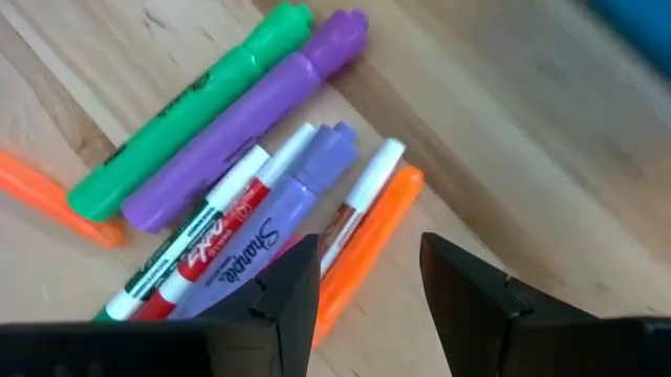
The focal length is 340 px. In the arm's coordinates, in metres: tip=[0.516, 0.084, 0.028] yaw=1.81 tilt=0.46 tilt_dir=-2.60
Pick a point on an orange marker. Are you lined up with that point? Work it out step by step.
Orange marker: pixel (361, 251)
Going straight down, the gripper lands at: (379, 239)
Error right in the image: about -0.006 m
Error up in the image: about -0.005 m
Image right, in the arm's axes = (cos(yaw), sin(yaw)) = (cos(1.81), sin(1.81)) = (-0.237, 0.972)
Image up, in the arm's axes = (-sin(yaw), cos(yaw)) = (-0.972, -0.237)
Move = error right * image right + error up * image up = -0.006 * (-0.237, 0.972) + (-0.005) * (-0.972, -0.237) = (0.006, -0.005) m
Goal = tip + move = (0.516, 0.084) + (0.006, -0.005) = (0.522, 0.079) m
Distance to move = sqrt(0.006^2 + (-0.005)^2) = 0.008 m
Lined up (within 0.02 m)? 0.008 < 0.02, so yes
